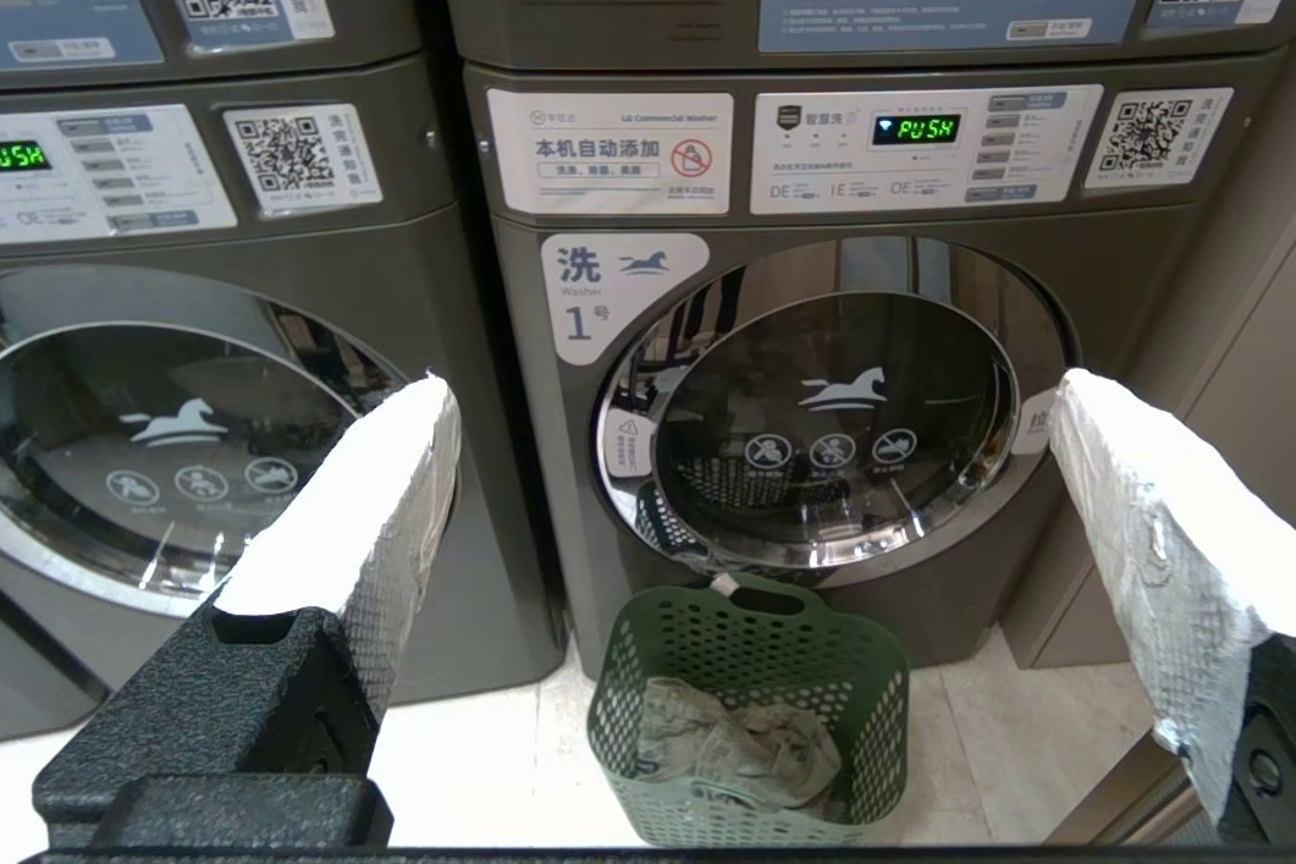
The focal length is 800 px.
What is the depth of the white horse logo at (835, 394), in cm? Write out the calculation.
Actual size ~ 8.3 cm
Opposite edges: (800, 401), (874, 387)
Apparent size = sqrt((874 - 800)**2 + (401 - 387)**2) = 75 px
Depth = focal length * actual size / apparent size = 800 * 8.3 / 75 = 88.5 cm
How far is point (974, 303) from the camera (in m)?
0.790
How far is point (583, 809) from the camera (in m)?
1.177
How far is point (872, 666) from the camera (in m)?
1.099
